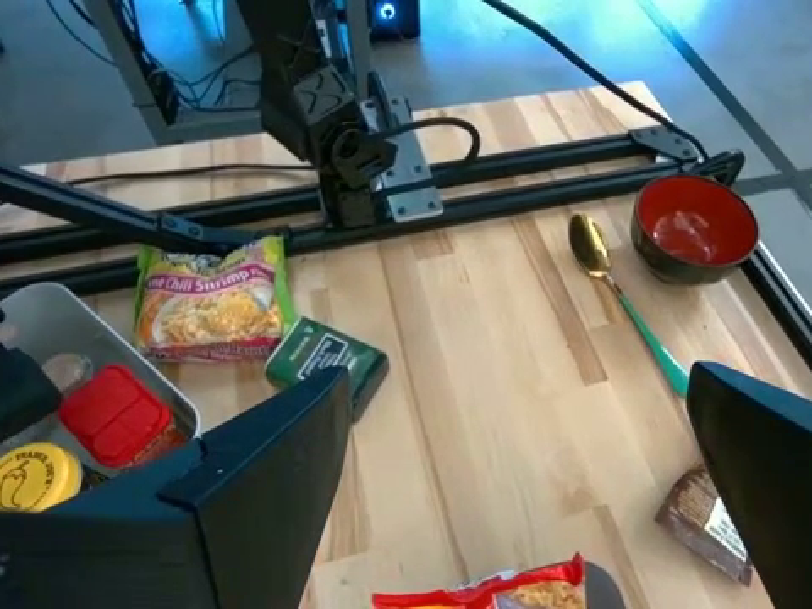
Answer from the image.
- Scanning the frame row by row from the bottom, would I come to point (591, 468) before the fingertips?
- Yes.
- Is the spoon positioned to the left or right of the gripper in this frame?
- Right.
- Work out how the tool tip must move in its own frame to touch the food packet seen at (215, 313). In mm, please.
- Left by 222 mm; down by 108 mm; forward by 309 mm.
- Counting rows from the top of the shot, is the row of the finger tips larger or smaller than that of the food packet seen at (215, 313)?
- Larger.
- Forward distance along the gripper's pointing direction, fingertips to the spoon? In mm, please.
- 430 mm.
